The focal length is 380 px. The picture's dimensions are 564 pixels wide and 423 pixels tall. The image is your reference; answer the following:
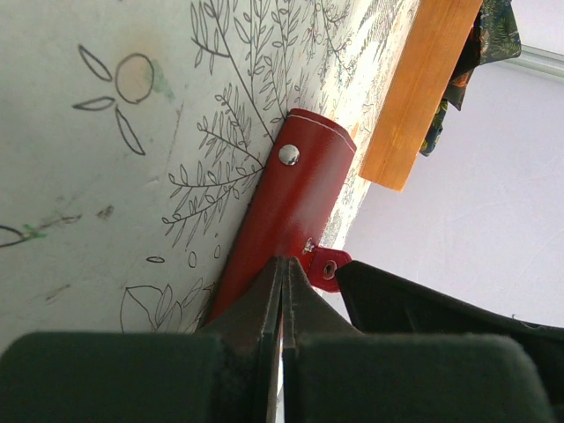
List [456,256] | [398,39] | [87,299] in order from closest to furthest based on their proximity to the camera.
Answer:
[87,299], [398,39], [456,256]

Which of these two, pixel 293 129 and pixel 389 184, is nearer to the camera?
pixel 293 129

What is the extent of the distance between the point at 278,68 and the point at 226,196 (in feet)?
0.130

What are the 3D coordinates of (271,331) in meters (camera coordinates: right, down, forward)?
(-0.002, 0.025, 0.078)

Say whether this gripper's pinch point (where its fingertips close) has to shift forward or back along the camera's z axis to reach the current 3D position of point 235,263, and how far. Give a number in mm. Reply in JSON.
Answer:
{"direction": "back", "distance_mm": 19}

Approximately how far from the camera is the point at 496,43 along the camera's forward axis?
1.101 feet

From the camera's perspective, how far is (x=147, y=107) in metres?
0.065

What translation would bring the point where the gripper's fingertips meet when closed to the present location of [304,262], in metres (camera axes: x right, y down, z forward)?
(0.009, 0.001, 0.011)

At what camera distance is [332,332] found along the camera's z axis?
0.251 ft

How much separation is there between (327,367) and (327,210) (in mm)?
127

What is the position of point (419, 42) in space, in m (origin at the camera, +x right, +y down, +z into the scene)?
(0.124, -0.152, 0.339)

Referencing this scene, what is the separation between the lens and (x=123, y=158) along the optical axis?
6.4 cm

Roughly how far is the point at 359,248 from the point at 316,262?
484 mm

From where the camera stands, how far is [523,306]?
0.578 meters

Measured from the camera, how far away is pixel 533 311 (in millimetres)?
574

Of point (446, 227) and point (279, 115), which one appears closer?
point (279, 115)

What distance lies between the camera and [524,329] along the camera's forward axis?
4.67 inches

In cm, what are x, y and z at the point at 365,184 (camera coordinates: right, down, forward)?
(11.6, -3.7, 52.7)

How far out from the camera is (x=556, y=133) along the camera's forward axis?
2.106 feet

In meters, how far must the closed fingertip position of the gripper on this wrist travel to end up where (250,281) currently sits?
0.022

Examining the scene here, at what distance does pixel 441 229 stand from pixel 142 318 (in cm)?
61.7

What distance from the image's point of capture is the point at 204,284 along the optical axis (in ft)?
0.397

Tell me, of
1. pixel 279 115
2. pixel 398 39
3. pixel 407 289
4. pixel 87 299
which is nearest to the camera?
pixel 87 299

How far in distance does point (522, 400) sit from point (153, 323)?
0.288 feet

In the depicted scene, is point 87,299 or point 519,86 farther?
point 519,86

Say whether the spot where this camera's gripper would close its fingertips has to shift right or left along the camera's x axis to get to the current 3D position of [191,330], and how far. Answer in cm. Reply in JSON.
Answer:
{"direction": "left", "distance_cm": 3.0}

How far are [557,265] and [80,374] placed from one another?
71.9 cm
